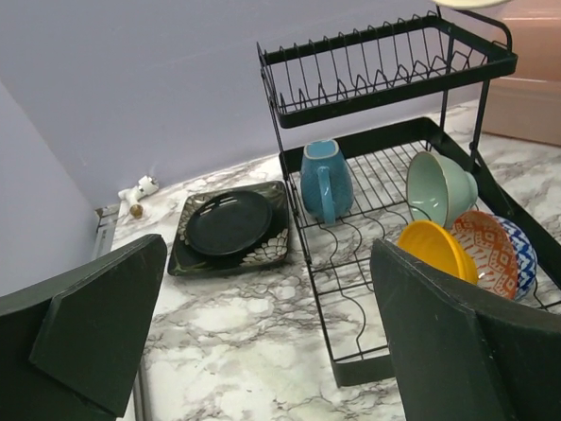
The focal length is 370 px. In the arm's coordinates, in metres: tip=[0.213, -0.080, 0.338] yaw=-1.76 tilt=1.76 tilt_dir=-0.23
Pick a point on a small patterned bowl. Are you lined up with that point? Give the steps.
Small patterned bowl: at (523, 248)
Where the gripper would land if lowered vertically: below the picture
Gap right in the picture ≈ 0.217 m
Gap up in the picture ≈ 0.153 m
Picture right, in the arm's axes = (cos(yaw), sin(yaw)) = (cos(-1.76), sin(-1.76)) = (-0.188, -0.982)
Picture up, in the arm's axes = (-sin(yaw), cos(yaw)) = (0.982, -0.188)
Move = gap right · picture right + gap up · picture up = 0.217 · (-0.188, -0.982) + 0.153 · (0.982, -0.188) = (0.109, -0.242) m
New position = tip + move = (0.213, -0.080) + (0.109, -0.242) = (0.322, -0.322) m
Distance to move = √(0.109² + (-0.242)²) = 0.265 m
Lined up (within 0.02 m)? 0.265 ≥ 0.02, so no
